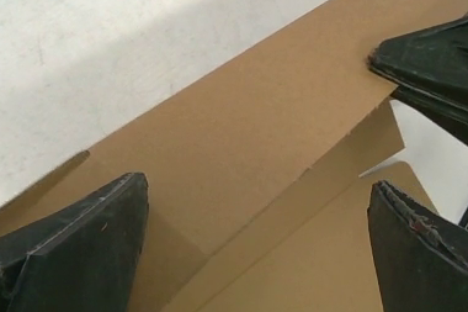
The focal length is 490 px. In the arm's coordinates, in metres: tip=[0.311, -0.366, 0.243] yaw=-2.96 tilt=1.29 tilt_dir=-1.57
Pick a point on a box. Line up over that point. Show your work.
Box: pixel (243, 157)
Spot straight below the gripper: (238, 195)
Error right in the picture: about 0.005 m
Error up in the picture: about 0.014 m
Picture right, in the arm's axes = (cos(yaw), sin(yaw)) = (cos(-2.96), sin(-2.96)) = (-0.984, -0.181)
Picture up, in the arm's axes = (-sin(yaw), cos(yaw)) = (0.181, -0.984)
Move = error right * picture right + error up * picture up = 0.005 * (-0.984, -0.181) + 0.014 * (0.181, -0.984) = (-0.002, -0.015) m
Target = tip + move = (0.311, -0.366) + (-0.002, -0.015) = (0.309, -0.381) m
Distance to move = sqrt((-0.002)^2 + (-0.015)^2) = 0.015 m
Lined up to begin with (within 0.02 m)? 0.015 < 0.02, so yes
